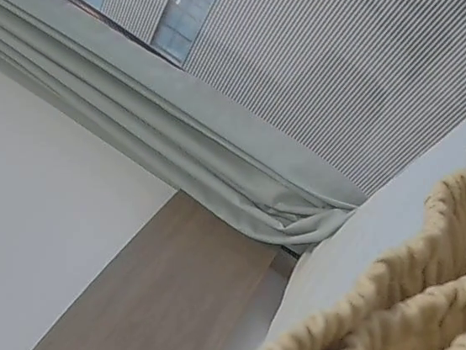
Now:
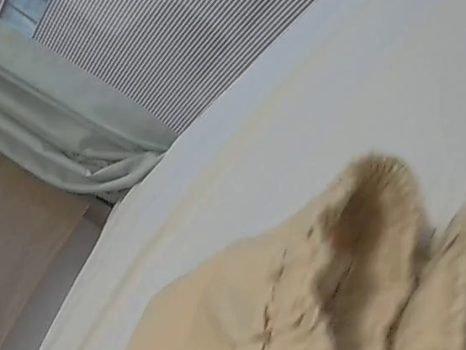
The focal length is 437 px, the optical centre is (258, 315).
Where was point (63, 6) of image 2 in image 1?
[256, 67]
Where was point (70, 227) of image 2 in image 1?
[259, 275]
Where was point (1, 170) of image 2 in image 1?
[196, 217]
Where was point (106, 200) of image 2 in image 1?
[292, 251]
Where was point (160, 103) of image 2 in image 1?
[345, 161]
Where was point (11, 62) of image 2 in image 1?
[212, 120]
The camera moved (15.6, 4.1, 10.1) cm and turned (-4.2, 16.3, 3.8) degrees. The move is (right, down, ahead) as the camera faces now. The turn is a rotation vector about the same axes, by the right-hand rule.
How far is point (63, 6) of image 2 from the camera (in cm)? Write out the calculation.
In image 1: (256, 67)
Lens distortion: too large to triangulate
Depth ≈ 102.1 cm
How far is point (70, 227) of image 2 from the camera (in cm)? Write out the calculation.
In image 1: (259, 275)
Lens distortion: too large to triangulate
Depth ≈ 119.6 cm
